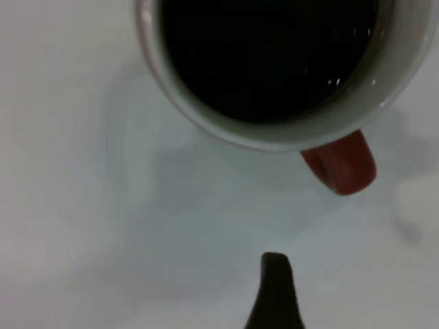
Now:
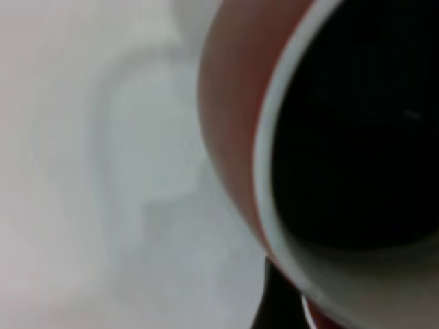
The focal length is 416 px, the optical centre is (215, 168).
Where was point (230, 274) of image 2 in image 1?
[219, 157]
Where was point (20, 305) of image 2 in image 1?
[60, 223]
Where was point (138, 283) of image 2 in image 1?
[147, 182]
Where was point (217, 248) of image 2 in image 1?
[201, 137]
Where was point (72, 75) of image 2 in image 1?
[40, 17]
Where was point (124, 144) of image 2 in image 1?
[98, 65]
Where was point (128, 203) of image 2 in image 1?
[117, 115]
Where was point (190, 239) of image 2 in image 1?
[177, 134]
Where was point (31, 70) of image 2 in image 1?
[9, 22]
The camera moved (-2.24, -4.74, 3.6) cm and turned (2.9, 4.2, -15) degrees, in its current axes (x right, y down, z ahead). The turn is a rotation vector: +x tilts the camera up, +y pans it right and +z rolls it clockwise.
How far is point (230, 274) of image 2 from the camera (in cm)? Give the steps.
Match in image 1: (219, 157)
Lens distortion: small
Without the rotation = (219, 157) rotated by (-2.9, -4.2, 15) degrees = (189, 175)
Shift in y = 175 - 274 = -99 px
Pixels from centre = 175 - 168 = 7 px
Depth = (focal length * move down - pixels from centre * move ahead) / shift = (416 * (-4.74) - 7 * 3.6) / (-99) = (-1971.84 - 25.2) / (-99) = -1997.04 / (-99) = 20.2 cm
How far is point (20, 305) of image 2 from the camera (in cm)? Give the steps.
Match in image 1: (60, 223)
Lens distortion: small
Without the rotation = (60, 223) rotated by (-2.9, -4.2, 15) degrees = (11, 199)
Shift in y = 199 - 305 = -106 px
Pixels from centre = 199 - 168 = 31 px
Depth = (focal length * move down - pixels from centre * move ahead) / shift = (416 * (-4.74) - 31 * 3.6) / (-106) = (-1971.84 - 111.6) / (-106) = -2083.44 / (-106) = 19.7 cm
